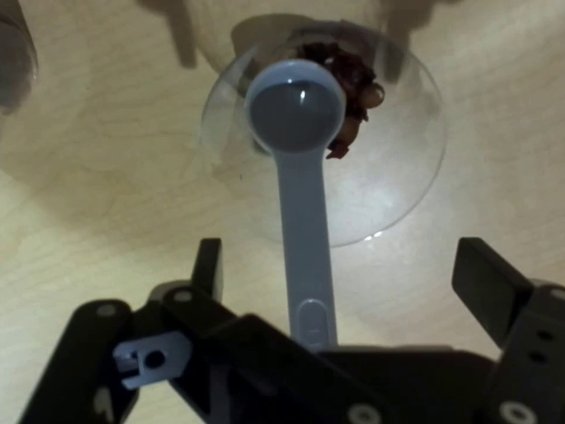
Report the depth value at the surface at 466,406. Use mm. Maybe 82 mm.
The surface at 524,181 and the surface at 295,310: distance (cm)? 15.1 cm or so.
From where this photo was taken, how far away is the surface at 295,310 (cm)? It's roughly 17.7 cm from the lens.
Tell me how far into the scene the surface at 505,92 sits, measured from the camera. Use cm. Roughly 21.5 cm.
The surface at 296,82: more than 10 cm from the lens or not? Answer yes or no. yes
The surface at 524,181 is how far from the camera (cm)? That's 24.0 cm.
